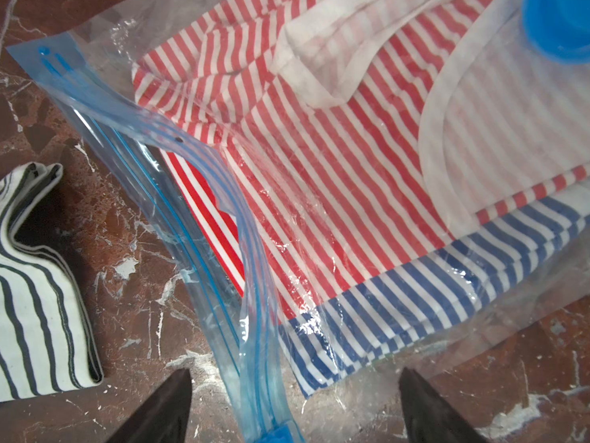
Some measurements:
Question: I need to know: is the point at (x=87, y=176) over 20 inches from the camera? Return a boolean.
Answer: false

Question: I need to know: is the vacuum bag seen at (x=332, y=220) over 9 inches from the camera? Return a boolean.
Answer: false

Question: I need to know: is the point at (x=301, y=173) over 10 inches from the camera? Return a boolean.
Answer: false

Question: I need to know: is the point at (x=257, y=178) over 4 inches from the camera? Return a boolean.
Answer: true

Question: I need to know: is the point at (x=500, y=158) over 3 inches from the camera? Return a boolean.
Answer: true

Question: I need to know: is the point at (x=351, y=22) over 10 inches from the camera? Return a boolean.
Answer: false

